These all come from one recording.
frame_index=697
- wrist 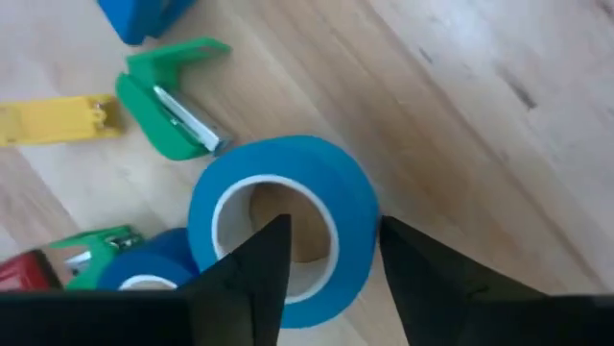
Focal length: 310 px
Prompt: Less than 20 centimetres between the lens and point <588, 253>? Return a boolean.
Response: True

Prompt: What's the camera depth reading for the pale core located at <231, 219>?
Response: 10.3 centimetres

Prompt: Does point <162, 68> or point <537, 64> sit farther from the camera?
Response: Point <162, 68>

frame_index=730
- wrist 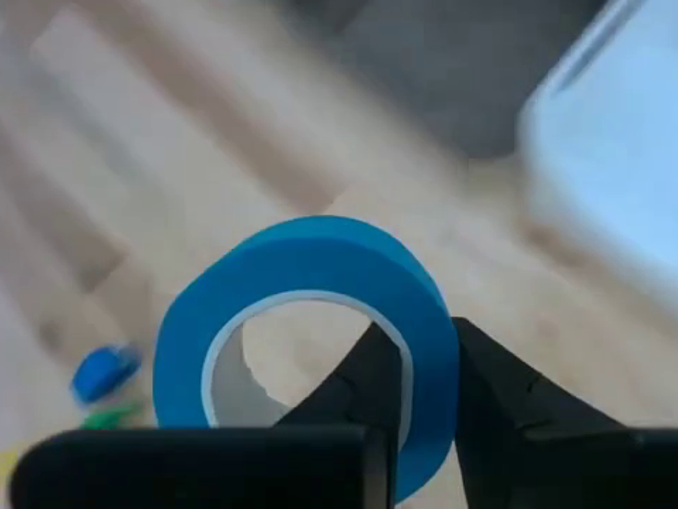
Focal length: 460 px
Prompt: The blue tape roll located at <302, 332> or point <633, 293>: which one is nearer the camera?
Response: Point <633, 293>

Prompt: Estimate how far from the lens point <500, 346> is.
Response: 8.3 centimetres

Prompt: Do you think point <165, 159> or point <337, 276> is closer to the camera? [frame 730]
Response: Point <337, 276>

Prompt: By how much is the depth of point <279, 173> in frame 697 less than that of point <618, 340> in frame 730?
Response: 13.5 centimetres

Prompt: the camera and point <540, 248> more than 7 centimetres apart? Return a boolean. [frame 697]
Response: True

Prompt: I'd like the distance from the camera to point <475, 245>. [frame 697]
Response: 10.0 centimetres

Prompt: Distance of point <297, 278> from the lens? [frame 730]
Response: 8.8 centimetres

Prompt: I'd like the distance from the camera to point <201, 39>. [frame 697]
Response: 10.0 centimetres

